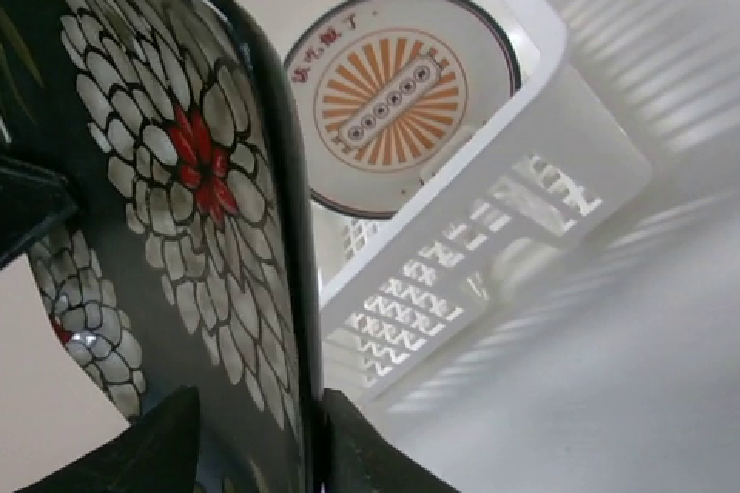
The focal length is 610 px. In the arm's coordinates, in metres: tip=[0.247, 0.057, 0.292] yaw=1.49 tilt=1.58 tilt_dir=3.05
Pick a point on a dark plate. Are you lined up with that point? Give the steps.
Dark plate: at (116, 71)
Where the gripper would land if lowered straight down: (278, 407)
Gap right in the picture ≈ 0.022 m, after correcting for the viewing angle (in raw pixels, the point is left of the landing spot)
Gap up in the picture ≈ 0.067 m
Picture right, in the arm's axes = (cos(yaw), sin(yaw)) = (cos(1.49), sin(1.49)) = (0.081, 0.997)
Picture up, in the arm's axes = (-sin(yaw), cos(yaw)) = (-0.997, 0.081)
Move = gap right · picture right + gap up · picture up = 0.022 · (0.081, 0.997) + 0.067 · (-0.997, 0.081) = (-0.065, 0.027) m
Goal = tip + move = (0.247, 0.057) + (-0.065, 0.027) = (0.182, 0.084) m
Length of the move = √((-0.065)² + 0.027²) = 0.070 m
Lined up (within 0.02 m)? 0.070 ≥ 0.02, so no
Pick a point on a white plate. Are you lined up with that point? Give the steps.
White plate: at (403, 71)
Where the gripper would land if lowered straight down: (278, 407)
Gap right in the picture ≈ -0.031 m, after correcting for the viewing angle (in raw pixels, the point is right of the landing spot)
Gap up in the picture ≈ 0.378 m
Picture right, in the arm's axes = (cos(yaw), sin(yaw)) = (cos(1.49), sin(1.49)) = (0.081, 0.997)
Picture up, in the arm's axes = (-sin(yaw), cos(yaw)) = (-0.997, 0.081)
Move = gap right · picture right + gap up · picture up = -0.031 · (0.081, 0.997) + 0.378 · (-0.997, 0.081) = (-0.379, 0.000) m
Goal = tip + move = (0.247, 0.057) + (-0.379, 0.000) = (-0.132, 0.057) m
Length of the move = √((-0.379)² + 0.000²) = 0.379 m
Lined up (within 0.02 m)? 0.379 ≥ 0.02, so no
